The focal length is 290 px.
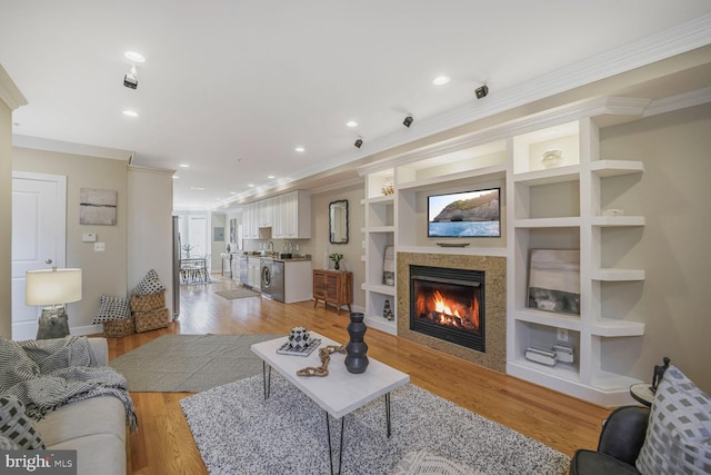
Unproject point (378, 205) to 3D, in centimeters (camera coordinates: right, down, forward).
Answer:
(35, -50, 452)

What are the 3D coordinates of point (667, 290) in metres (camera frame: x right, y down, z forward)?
(2.41, 0.41, 2.26)

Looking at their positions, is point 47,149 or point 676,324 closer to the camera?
point 676,324

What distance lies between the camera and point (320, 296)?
5.59 meters

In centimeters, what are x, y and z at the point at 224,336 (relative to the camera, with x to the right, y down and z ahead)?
(-181, 137, 405)

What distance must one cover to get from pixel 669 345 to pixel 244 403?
3.34m

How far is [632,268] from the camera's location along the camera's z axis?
94.5 inches

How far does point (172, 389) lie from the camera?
8.52 ft

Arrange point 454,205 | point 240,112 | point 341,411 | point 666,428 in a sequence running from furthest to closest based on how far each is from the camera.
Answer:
1. point 454,205
2. point 240,112
3. point 341,411
4. point 666,428

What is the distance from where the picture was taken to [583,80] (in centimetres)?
226

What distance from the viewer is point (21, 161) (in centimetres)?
367

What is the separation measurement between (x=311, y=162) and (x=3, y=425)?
455 cm

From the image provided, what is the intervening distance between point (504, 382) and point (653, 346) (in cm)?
116

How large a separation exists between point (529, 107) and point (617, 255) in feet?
4.81

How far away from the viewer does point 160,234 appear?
4.79 meters

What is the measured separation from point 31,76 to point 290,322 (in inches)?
153

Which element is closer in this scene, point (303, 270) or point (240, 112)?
point (240, 112)

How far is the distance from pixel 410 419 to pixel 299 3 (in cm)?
276

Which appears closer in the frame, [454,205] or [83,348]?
[83,348]

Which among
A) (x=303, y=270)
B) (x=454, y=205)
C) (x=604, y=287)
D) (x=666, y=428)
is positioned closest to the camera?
(x=666, y=428)

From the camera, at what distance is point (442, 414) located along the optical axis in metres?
2.19

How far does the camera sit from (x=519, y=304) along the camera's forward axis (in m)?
2.87

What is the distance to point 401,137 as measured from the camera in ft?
11.9
